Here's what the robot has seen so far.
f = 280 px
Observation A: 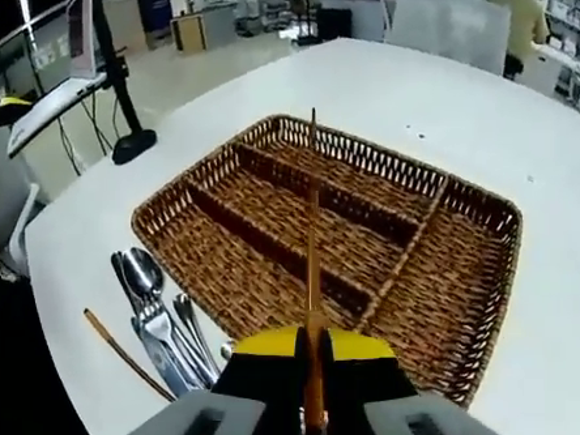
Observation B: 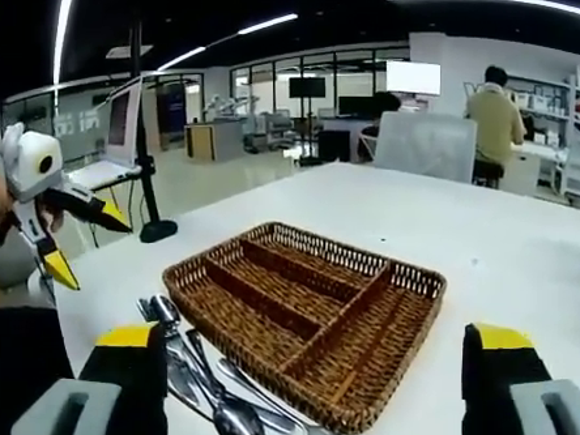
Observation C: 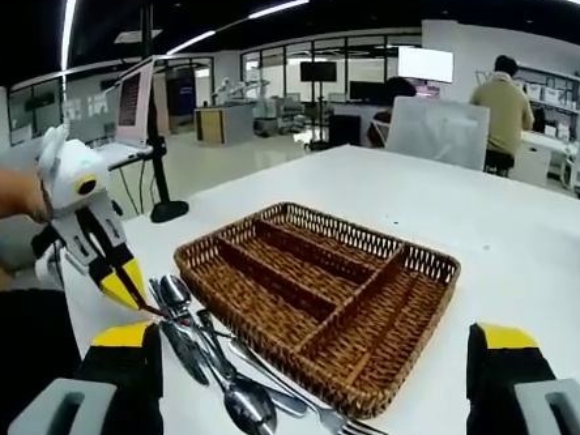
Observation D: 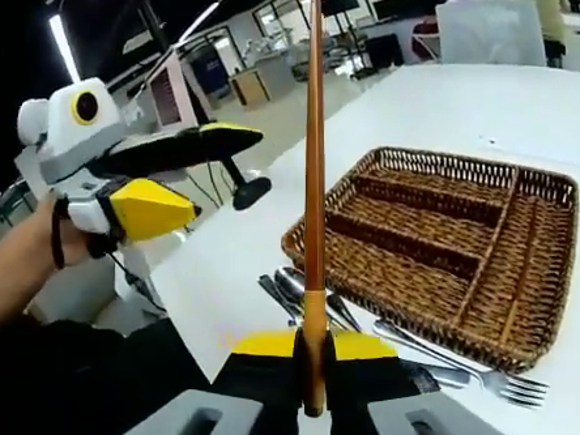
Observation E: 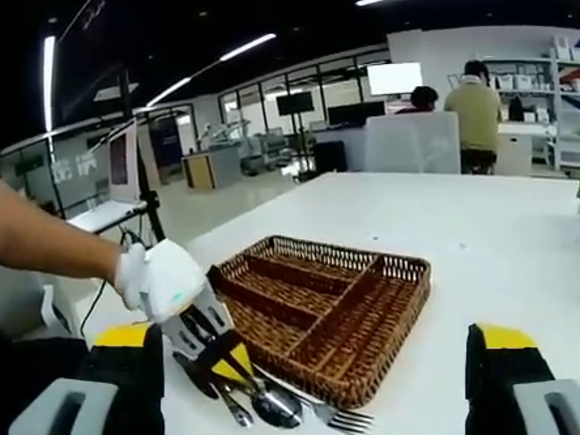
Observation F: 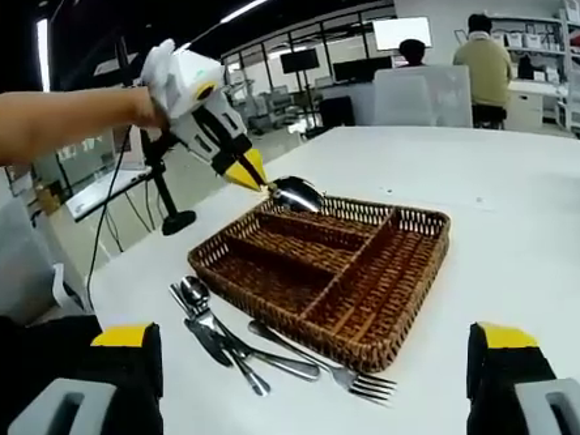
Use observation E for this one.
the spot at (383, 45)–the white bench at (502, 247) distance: 5742 mm
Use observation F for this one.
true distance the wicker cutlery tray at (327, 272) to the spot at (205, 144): 217 mm
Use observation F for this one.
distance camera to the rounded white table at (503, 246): 331 mm
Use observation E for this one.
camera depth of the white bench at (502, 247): 436 mm
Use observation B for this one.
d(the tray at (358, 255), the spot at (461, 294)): 193 mm
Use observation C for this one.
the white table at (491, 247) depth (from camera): 461 mm
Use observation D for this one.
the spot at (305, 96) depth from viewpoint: 4470 mm
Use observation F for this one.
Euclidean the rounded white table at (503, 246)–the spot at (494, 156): 427 mm
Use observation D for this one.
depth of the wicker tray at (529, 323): 183 mm
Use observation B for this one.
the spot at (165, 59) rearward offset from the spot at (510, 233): 4382 mm
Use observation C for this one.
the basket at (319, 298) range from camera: 314 mm
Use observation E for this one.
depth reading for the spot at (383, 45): 4655 mm
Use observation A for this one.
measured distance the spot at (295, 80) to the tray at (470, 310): 588 mm
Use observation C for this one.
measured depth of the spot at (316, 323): 321 mm
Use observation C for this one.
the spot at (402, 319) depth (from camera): 316 mm
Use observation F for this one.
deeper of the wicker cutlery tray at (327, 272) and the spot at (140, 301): the spot at (140, 301)
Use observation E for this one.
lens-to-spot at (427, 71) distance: 4361 mm
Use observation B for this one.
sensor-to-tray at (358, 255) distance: 442 mm
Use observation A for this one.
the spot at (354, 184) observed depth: 324 mm
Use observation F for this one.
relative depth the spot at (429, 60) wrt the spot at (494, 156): 3569 mm
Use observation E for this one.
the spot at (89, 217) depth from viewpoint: 727 mm
